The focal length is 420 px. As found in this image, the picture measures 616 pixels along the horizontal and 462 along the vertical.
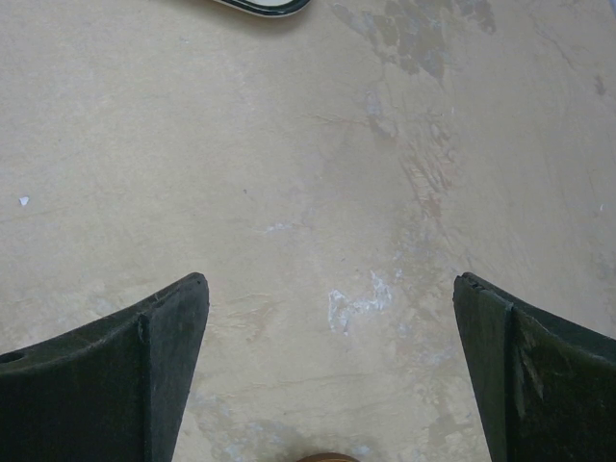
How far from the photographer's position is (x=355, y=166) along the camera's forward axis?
1.126 ft

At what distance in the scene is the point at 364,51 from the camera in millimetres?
354

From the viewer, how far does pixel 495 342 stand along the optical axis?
108mm

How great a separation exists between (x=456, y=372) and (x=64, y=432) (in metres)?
0.344

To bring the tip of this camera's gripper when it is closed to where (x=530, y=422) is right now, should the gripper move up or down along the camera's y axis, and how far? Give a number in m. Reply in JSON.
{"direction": "down", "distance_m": 0.025}

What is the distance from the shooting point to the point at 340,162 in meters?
0.340

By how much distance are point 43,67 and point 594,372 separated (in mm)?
335

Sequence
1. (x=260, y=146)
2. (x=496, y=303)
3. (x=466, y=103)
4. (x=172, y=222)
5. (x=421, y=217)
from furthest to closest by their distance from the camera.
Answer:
(x=466, y=103), (x=421, y=217), (x=260, y=146), (x=172, y=222), (x=496, y=303)

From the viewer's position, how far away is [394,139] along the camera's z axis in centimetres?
35.6

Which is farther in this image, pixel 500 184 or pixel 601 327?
pixel 601 327

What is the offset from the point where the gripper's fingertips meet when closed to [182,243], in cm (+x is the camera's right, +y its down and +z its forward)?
(-9.6, -0.8, 15.0)

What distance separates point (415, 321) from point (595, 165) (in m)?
0.274

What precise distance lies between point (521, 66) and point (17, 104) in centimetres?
42.6

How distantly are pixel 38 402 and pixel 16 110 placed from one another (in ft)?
0.899

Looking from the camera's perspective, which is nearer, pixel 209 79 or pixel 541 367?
pixel 541 367

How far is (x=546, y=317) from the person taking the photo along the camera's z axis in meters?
0.098

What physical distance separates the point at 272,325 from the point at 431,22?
303 millimetres

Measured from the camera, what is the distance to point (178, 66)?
1.011 ft

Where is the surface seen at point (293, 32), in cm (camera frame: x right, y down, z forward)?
(-1.1, -15.8, 33.6)

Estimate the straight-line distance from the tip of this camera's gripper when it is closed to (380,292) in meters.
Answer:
0.202

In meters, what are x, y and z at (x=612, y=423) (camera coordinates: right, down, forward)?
(0.048, 0.030, 0.062)

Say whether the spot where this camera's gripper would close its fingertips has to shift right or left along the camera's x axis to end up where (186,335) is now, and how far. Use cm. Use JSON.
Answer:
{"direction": "left", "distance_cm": 4.5}

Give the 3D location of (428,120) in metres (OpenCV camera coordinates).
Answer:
(0.108, -0.098, 0.368)

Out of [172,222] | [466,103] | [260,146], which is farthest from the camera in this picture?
[466,103]

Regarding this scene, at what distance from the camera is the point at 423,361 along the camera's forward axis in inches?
13.68

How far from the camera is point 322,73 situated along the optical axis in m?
0.341

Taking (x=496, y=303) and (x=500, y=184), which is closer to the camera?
(x=496, y=303)
